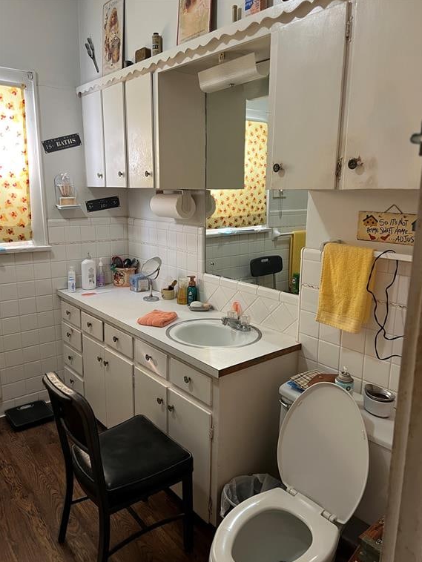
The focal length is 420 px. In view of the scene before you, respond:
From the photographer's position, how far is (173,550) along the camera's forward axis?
6.06ft

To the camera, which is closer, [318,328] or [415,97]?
[415,97]

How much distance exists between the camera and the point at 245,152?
2259mm

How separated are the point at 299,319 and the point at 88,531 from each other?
1.39 m

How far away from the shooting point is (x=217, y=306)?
2.51 m

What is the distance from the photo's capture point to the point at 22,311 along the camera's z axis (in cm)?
289

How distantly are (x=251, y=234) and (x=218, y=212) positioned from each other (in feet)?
1.00

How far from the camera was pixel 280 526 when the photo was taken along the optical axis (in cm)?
157

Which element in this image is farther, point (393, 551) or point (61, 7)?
point (61, 7)

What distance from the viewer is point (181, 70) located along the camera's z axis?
2.25 metres

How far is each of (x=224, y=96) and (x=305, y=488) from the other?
198 cm

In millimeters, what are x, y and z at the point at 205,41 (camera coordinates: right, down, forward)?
(-27, -1092, 1915)

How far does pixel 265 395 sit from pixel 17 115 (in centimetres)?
236

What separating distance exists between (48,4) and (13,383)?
2.54m

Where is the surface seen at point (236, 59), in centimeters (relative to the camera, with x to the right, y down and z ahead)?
(12, -102, 193)

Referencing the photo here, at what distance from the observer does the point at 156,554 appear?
1.83m

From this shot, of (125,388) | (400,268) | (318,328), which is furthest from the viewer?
(125,388)

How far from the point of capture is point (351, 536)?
178 cm

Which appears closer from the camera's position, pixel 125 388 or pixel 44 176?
pixel 125 388

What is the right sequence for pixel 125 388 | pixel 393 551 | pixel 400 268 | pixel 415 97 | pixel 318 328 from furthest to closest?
pixel 125 388, pixel 318 328, pixel 400 268, pixel 415 97, pixel 393 551

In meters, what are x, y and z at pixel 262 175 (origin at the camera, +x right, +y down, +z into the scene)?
(0.27, -0.56, 2.20)

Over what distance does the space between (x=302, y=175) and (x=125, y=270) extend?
6.03 feet

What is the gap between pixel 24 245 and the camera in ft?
9.46
